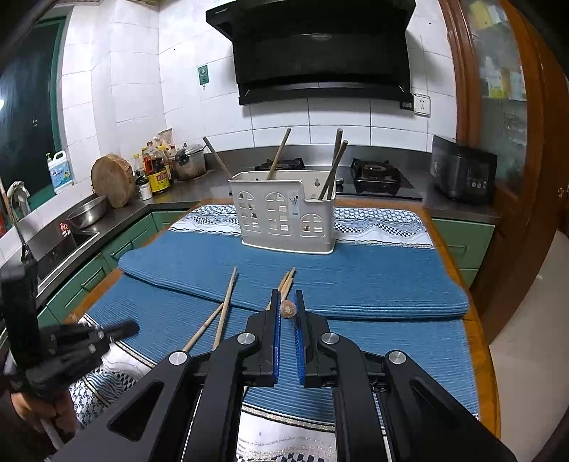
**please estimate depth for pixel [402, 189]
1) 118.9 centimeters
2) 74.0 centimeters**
2

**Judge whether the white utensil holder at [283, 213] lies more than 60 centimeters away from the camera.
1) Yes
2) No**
2

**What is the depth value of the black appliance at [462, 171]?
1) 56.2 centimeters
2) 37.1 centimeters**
1

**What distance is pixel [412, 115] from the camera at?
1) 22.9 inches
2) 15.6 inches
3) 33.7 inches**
3

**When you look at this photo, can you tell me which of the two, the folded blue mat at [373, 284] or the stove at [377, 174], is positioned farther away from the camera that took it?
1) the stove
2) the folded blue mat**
1

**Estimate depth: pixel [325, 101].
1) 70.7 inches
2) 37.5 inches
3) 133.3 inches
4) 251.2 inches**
2

